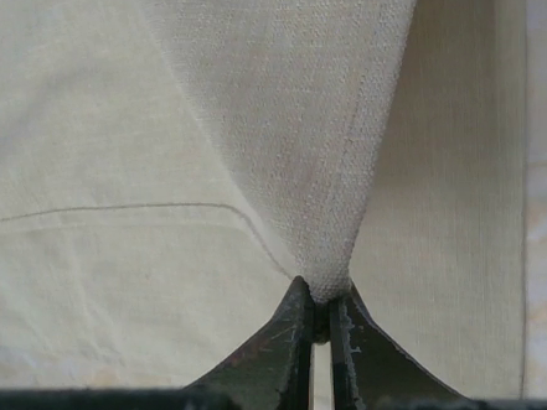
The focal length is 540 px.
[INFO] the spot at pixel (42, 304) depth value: 13.8 inches.
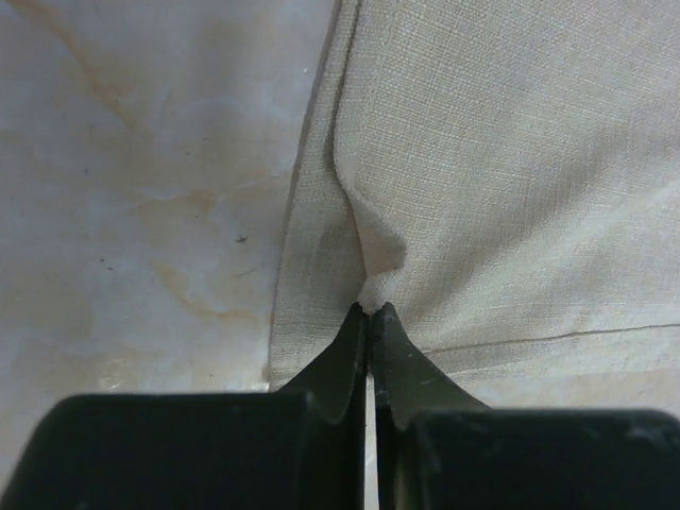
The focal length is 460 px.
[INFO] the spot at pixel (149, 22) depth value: 3.9 inches.
